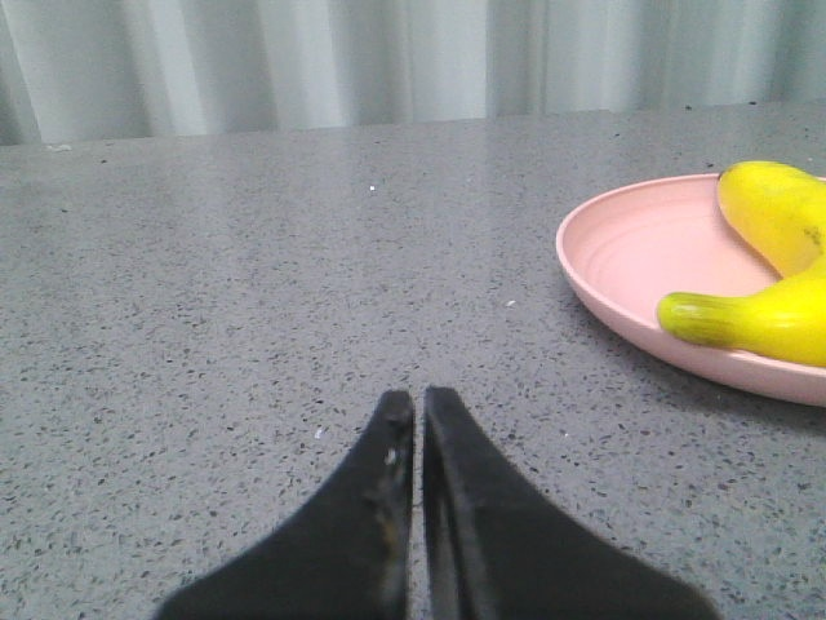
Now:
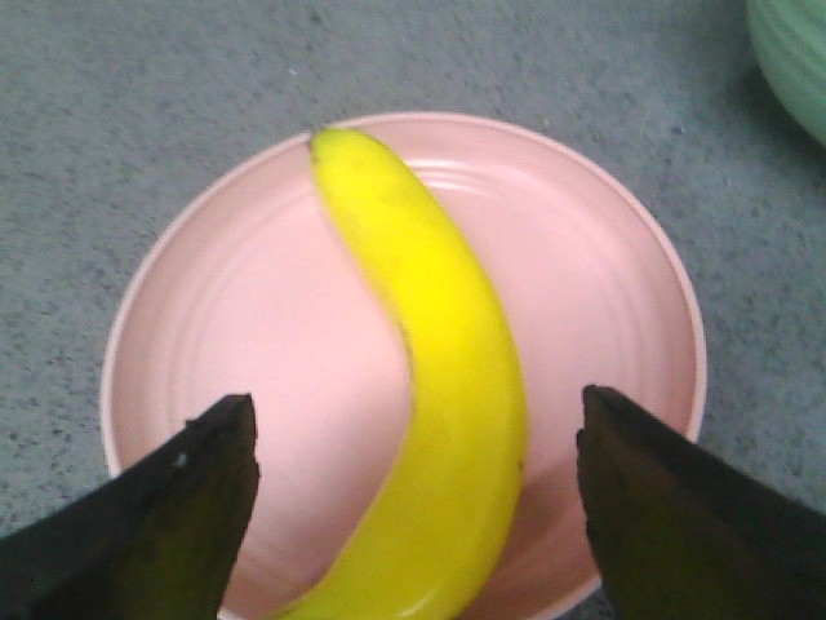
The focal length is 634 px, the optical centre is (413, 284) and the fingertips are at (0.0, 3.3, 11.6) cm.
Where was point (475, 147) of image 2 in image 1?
out of view
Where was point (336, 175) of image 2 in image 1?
[750, 170]
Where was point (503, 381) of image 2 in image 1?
out of view
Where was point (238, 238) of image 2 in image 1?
[635, 223]
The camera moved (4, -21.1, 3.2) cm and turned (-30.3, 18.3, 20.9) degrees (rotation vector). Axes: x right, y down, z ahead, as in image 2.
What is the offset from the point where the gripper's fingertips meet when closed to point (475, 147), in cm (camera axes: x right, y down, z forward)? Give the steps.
Same point in image 1: out of view, so can't triangulate
Depth ≈ 27.2 cm
Right of the camera = (x − centre x) × depth / focal length = (475 − 413) × 27.2 / 634 = 2.7 cm
Down from the camera = (y − centre y) × depth / focal length = (147 − 284) × 27.2 / 634 = -5.9 cm
From the fingertips = (right, down, depth) − fingertips = (2.7, -5.9, 27.2) − (0.0, 3.3, 11.6) = (2.7, -9.2, 15.6) cm
Between the fingers? no
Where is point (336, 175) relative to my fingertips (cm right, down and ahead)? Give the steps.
Same point in image 1: (750, 170)
Lens distortion: small
Without the rotation = (750, 170) rotated by (30.3, -18.3, -20.9) degrees = (445, -325)
Parallax in y = -325 − 175 = -500 px
Pixels from centre = -325 − 284 = -609 px
Depth = (focal length × move down − pixels from centre × move ahead) / parallax = (634 × (-21.1) − (-609) × 3.2) / (-500) = (-13377.4 − (-1948.8)) / (-500) = -11428.6 / (-500) = 22.9 cm
Right of the camera = (x − centre x) × depth / focal length = (336 − 413) × 22.9 / 634 = -2.8 cm
Down from the camera = (y − centre y) × depth / focal length = (175 − 284) × 22.9 / 634 = -3.9 cm
From the fingertips = (right, down, depth) − fingertips = (-2.8, -3.9, 22.9) − (0.0, 3.3, 11.6) = (-2.8, -7.2, 11.3) cm
Between the fingers? no
